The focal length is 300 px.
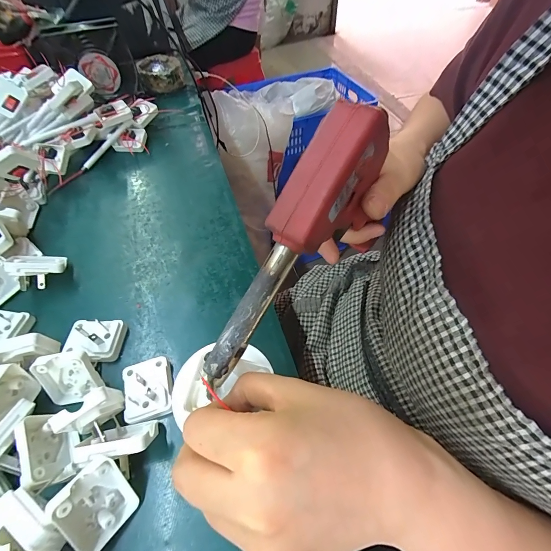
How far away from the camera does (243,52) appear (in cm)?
135.7

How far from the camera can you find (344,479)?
122mm

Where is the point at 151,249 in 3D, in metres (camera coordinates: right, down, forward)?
(-0.147, -0.031, 0.355)

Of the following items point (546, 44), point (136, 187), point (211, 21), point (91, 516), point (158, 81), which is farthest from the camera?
point (211, 21)

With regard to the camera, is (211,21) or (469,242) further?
(211,21)

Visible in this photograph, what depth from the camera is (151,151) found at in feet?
1.54

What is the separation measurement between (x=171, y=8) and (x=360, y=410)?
197.4 cm

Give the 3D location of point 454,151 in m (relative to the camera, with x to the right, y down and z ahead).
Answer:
(0.119, -0.082, 0.199)

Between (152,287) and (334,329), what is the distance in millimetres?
218

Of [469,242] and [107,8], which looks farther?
[107,8]

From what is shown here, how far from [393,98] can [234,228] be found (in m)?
2.17

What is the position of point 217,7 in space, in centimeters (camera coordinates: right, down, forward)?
(-23.0, -106.9, 119.1)

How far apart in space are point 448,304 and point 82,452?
249mm

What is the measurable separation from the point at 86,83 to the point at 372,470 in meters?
0.57

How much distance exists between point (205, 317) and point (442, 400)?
0.21m

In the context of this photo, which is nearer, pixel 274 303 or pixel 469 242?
pixel 469 242

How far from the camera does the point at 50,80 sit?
450 mm

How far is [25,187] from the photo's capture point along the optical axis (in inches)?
15.29

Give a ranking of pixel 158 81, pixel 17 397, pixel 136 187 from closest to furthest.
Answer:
1. pixel 17 397
2. pixel 136 187
3. pixel 158 81

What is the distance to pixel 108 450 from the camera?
205 millimetres

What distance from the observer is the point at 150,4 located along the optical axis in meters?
0.60

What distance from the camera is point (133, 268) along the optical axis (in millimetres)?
337

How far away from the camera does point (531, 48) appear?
163mm
